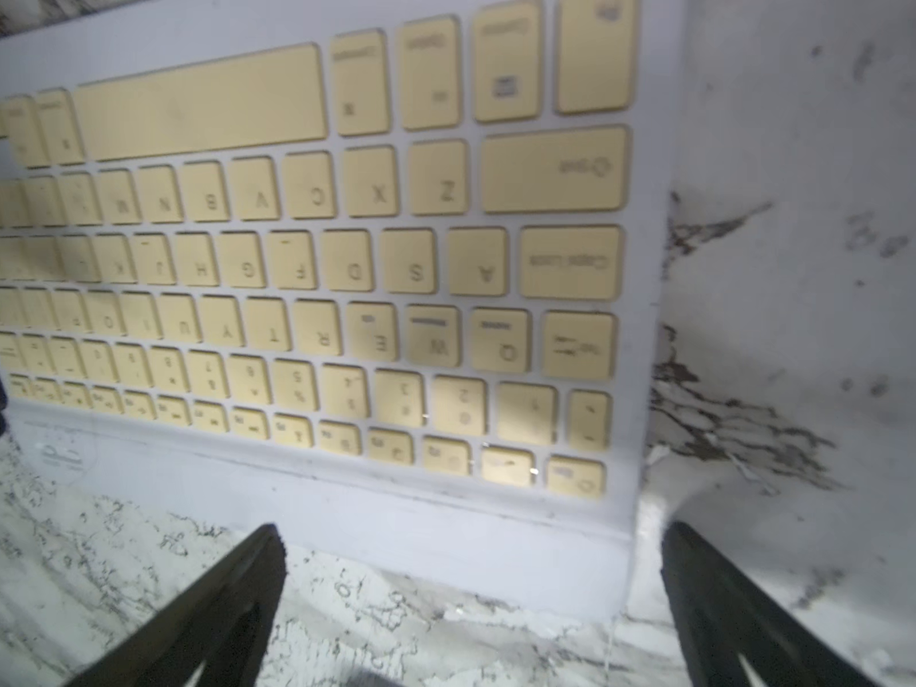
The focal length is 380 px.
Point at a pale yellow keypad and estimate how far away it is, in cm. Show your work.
Location: (457, 394)
Edge pixels: (457, 433), (460, 377)
Apparent size = √((460 - 457)² + (433 - 377)²) = 56 px
Physical size ≈ 1.5 cm
Depth = focal length × physical size / apparent size = 380 × 1.5 / 56 = 10.2 cm
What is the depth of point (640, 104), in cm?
7.5
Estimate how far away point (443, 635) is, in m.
0.128
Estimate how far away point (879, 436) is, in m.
0.079
